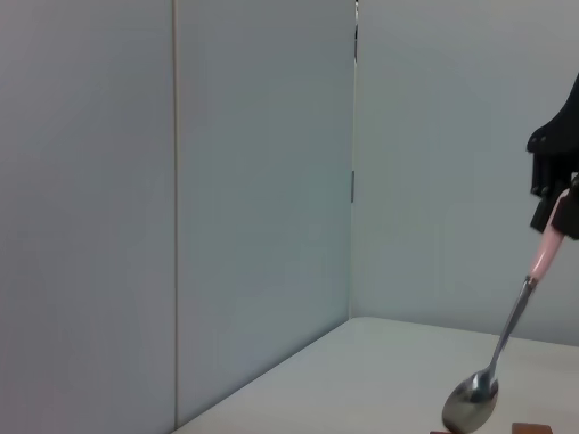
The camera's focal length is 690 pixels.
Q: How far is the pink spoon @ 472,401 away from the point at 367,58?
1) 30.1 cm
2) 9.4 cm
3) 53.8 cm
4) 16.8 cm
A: 3
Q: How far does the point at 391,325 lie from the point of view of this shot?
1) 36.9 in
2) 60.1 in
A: 1
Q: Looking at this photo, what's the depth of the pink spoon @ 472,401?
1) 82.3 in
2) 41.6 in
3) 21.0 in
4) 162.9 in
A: 3
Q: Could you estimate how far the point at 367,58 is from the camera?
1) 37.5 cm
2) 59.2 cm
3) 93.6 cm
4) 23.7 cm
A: 3
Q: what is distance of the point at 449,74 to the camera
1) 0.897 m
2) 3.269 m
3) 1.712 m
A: 1
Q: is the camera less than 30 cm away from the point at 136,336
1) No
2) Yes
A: 1
